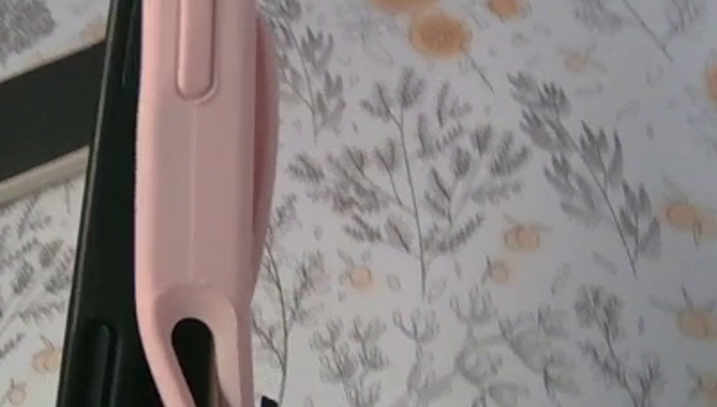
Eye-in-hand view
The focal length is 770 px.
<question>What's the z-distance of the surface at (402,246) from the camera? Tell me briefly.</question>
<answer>Roughly 33.2 centimeters.</answer>
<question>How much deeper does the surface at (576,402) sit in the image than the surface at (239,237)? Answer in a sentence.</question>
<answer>It's 21.8 centimeters farther away.</answer>
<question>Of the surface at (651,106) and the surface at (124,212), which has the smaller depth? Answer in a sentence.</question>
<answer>I'd say the surface at (124,212).</answer>
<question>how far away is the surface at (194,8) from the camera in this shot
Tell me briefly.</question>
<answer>Depth: 7.4 centimeters.</answer>
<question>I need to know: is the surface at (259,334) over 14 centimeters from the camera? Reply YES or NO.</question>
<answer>YES.</answer>
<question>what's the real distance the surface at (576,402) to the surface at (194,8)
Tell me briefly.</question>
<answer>approx 25.6 centimeters</answer>
